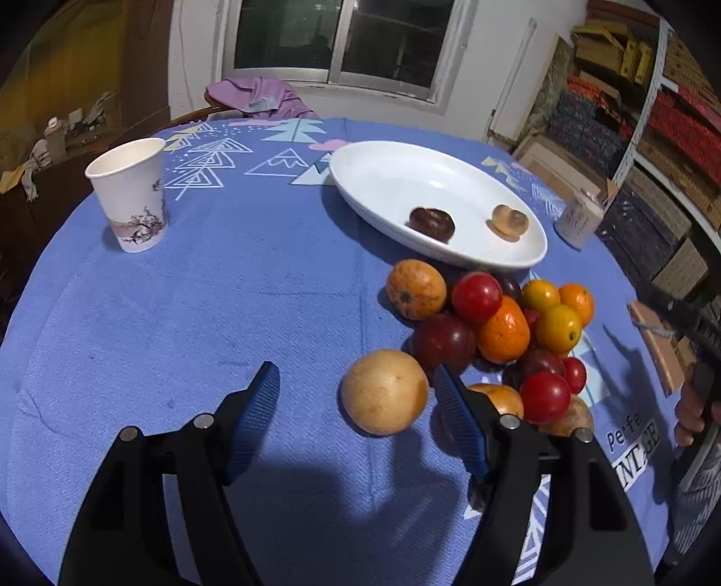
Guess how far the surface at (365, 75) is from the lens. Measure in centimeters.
106.5 cm
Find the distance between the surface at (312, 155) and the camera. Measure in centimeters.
34.5 cm
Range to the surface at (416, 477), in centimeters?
12.2 cm
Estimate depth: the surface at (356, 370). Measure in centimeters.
13.3 cm
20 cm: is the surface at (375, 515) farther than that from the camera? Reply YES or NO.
NO
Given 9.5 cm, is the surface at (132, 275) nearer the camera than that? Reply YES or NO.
NO
